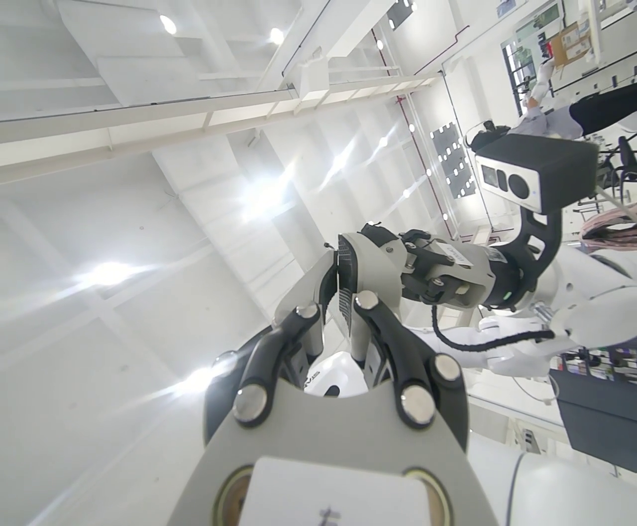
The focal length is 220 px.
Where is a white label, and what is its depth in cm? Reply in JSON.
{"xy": [286, 492], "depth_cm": 4.5}
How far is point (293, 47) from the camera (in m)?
2.638
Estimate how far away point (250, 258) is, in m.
2.594
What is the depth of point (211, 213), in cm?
235.6
